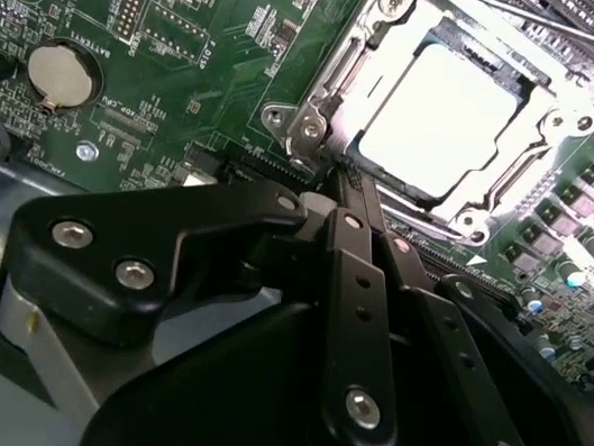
Of the two, the spot at pixel (545,174) and the spot at pixel (350,393), which one is farther back? Answer: The spot at pixel (545,174)
Of the two, the spot at pixel (63,358) and the spot at pixel (282,12), which one is farther back? Answer: The spot at pixel (282,12)
Camera-to-spot at pixel (492,396) range? Answer in m. Answer: 0.078 meters
From the camera, how far is the spot at pixel (339,320)? Answer in m. Answer: 0.079 meters
In this picture, how far from the camera is the spot at pixel (331,334)? Answer in m. Answer: 0.076 meters
Could you work out the distance between the spot at pixel (545,174) and the spot at pixel (282,12)? Answer in m. Answer: 0.113 meters
